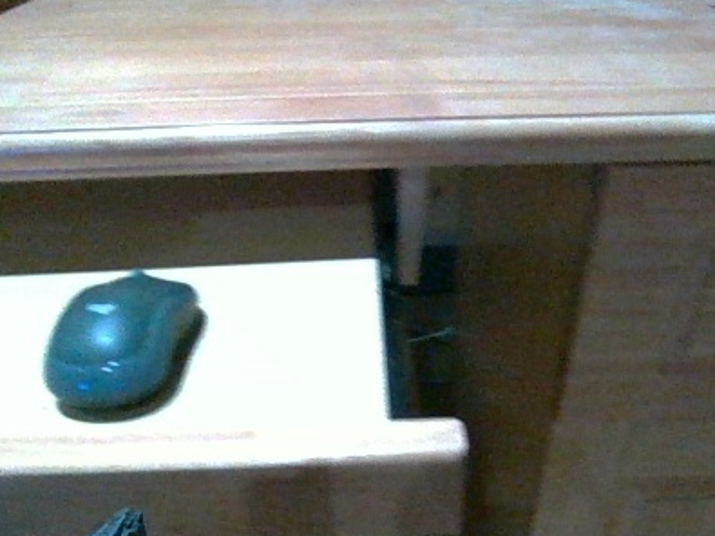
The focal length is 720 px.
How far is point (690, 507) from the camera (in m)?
0.566
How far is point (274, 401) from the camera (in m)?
0.308
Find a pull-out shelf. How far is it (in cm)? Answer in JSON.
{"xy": [268, 459], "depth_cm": 25.5}
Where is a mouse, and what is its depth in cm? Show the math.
Location: (123, 341)
Opposite edges: (60, 313), (174, 370)
Size in the image = √((174 - 60)² + (370 - 313)²) = 127 px
Real size ≈ 5.4 cm
Depth = focal length · real size / size in the image = 720 · 5.4 / 127 = 30.6 cm
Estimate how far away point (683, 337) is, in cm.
45.6
